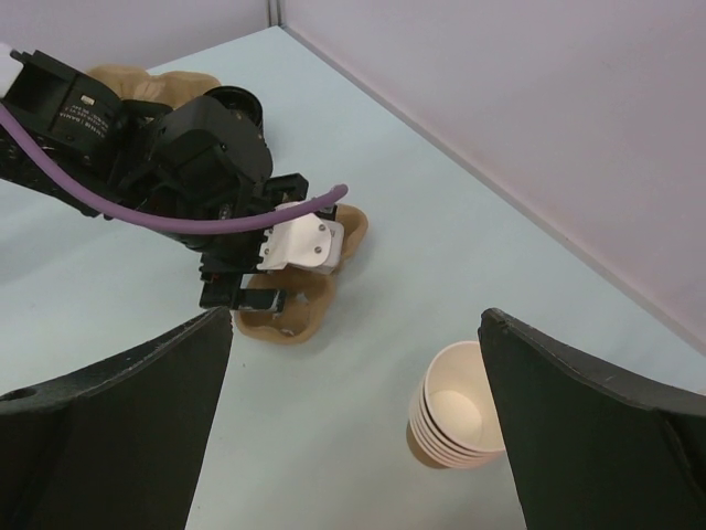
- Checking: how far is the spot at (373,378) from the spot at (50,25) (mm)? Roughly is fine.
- 727mm
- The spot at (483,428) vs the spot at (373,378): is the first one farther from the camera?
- no
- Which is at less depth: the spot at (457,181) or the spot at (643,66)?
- the spot at (643,66)
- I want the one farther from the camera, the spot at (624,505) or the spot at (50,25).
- the spot at (50,25)
